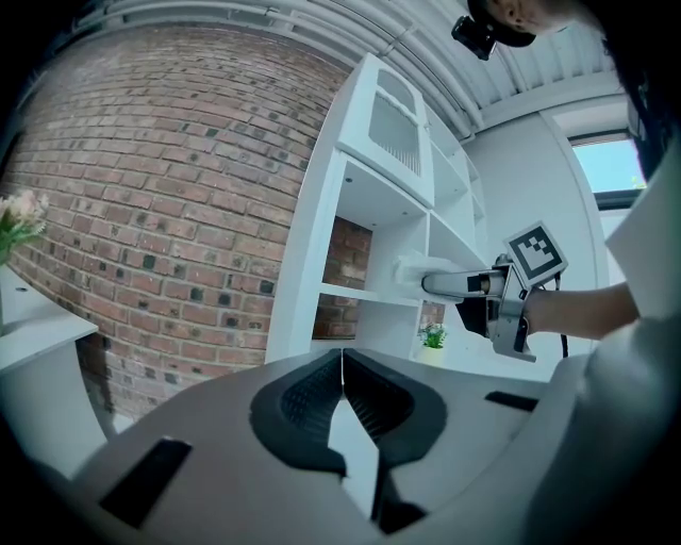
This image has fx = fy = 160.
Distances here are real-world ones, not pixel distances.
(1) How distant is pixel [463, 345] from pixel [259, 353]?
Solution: 101.6 cm.
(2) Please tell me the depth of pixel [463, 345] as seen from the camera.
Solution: 74.0 cm.
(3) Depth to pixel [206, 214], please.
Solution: 37.8 cm.
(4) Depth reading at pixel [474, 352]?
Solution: 67.9 cm.
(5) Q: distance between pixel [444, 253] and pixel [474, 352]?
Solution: 58.4 cm.
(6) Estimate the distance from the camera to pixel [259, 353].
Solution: 45.3 cm.
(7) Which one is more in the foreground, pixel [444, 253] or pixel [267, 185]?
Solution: Pixel [267, 185].
